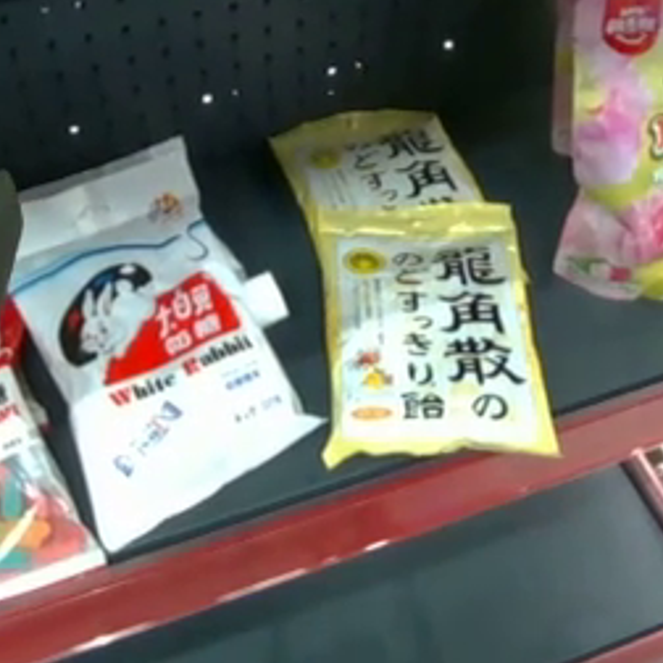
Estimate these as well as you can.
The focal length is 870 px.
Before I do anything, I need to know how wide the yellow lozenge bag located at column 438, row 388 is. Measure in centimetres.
roughly 12.3cm
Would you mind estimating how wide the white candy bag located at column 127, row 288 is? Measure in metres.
roughly 0.124m
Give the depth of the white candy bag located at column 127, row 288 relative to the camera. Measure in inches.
roughly 20.4in
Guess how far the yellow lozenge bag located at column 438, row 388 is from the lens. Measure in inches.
roughly 19.6in
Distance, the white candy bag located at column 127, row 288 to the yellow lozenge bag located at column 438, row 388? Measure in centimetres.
roughly 19.1cm
